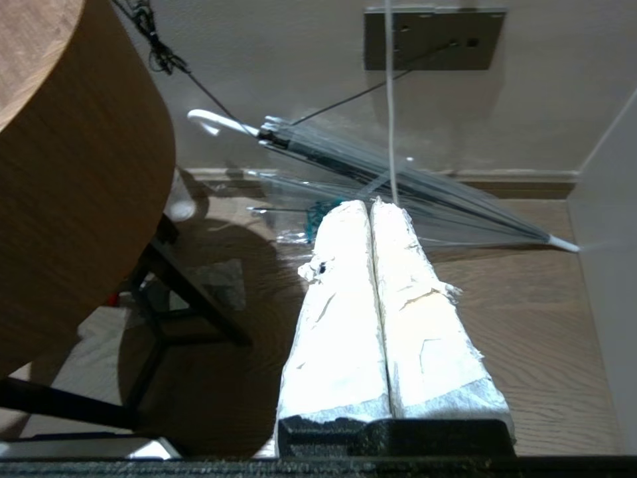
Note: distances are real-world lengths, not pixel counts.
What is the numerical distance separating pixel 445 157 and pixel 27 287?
67.2 cm

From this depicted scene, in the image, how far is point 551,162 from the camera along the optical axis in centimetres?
76.0

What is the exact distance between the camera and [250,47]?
0.596 m

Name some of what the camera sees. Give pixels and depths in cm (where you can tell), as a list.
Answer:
- clear folded umbrella (382, 172)
- wooden floor (534, 319): 72.7 cm

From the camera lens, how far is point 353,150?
0.705 meters

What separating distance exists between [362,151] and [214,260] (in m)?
0.351

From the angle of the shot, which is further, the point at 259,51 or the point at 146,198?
the point at 259,51

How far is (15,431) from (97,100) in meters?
0.723

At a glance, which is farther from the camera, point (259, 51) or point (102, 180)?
point (259, 51)

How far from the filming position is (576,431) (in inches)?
25.51

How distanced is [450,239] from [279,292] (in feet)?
1.070

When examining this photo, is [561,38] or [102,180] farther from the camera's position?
[561,38]

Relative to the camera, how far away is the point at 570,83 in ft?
1.963

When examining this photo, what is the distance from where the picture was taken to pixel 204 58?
617mm

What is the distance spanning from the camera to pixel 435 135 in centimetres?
72.6

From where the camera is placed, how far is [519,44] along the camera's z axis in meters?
0.552

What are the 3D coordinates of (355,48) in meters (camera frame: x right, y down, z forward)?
(0.051, -0.260, 0.581)

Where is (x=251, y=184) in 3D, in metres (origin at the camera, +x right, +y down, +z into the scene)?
(-0.135, -0.109, 0.871)
